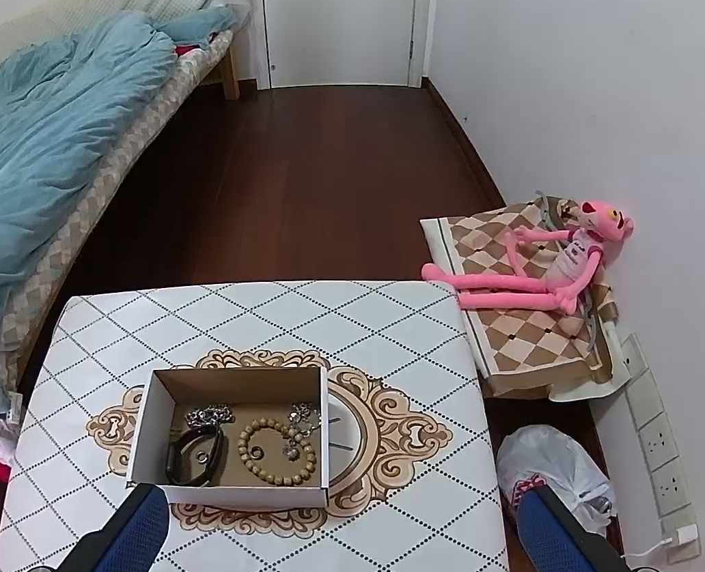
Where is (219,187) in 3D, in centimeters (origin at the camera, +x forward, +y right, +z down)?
(149.5, -48.7, -38.3)

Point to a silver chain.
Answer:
[209, 414]

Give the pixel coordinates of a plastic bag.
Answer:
[557, 471]

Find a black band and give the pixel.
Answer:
(195, 454)

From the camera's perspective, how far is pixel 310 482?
36.8 cm

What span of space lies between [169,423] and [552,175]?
3.404 feet

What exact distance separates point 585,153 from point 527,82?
38.6 centimetres

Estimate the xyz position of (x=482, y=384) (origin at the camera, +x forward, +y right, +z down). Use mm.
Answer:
(737, 242, 176)

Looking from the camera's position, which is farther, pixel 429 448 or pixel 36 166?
pixel 36 166

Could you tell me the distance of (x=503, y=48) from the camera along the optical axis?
1.191 m

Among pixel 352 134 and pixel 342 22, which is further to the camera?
pixel 342 22

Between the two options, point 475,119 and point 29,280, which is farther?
point 475,119

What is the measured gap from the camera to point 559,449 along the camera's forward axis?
2.296ft

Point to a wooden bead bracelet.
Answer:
(275, 445)

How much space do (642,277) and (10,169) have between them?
1215 mm

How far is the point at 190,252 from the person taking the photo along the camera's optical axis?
48.96 inches

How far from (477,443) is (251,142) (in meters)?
1.671

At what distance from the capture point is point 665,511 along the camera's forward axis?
50.1cm

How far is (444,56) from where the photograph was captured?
1.871m

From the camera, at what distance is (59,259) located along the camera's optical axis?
63.9cm

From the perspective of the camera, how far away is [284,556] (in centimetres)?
32.0

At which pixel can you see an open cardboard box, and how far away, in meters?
[141, 430], 0.334 meters

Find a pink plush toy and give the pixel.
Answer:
(544, 269)
